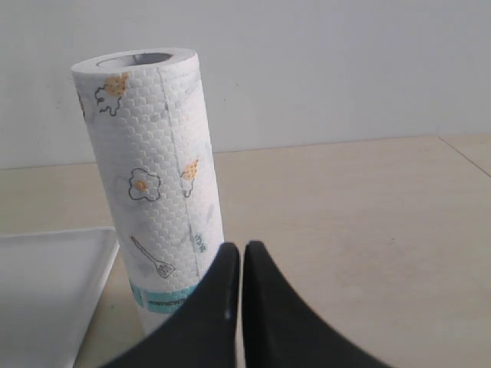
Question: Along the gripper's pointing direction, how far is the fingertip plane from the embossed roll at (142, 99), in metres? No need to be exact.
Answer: About 0.12 metres.

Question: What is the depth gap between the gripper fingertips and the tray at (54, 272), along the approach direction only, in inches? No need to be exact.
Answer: Around 11 inches to go.

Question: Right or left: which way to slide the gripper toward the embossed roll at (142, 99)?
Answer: Looks like left.

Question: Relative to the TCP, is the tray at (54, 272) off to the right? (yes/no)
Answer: No.

